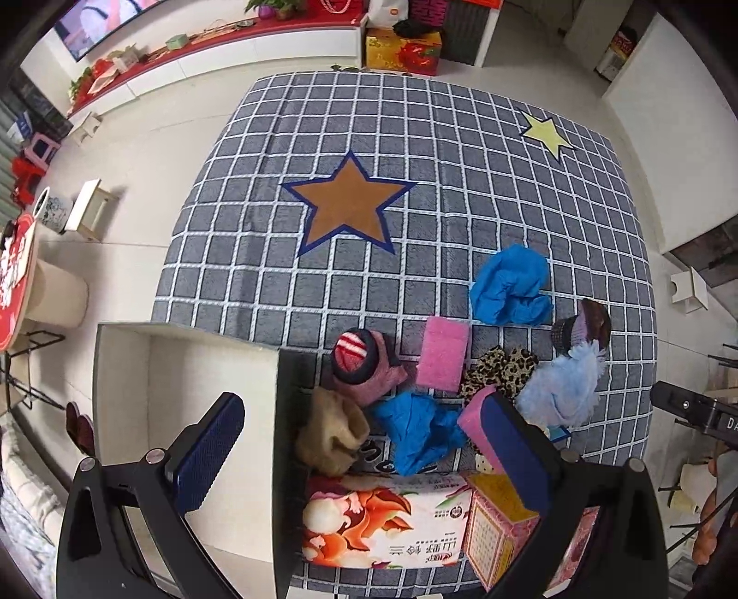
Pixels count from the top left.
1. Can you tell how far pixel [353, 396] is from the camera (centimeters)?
25.2 centimeters.
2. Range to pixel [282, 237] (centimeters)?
31.1 centimeters.
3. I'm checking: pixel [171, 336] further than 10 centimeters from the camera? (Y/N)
Y.
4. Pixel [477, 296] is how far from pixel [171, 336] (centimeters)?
32.6 centimeters.
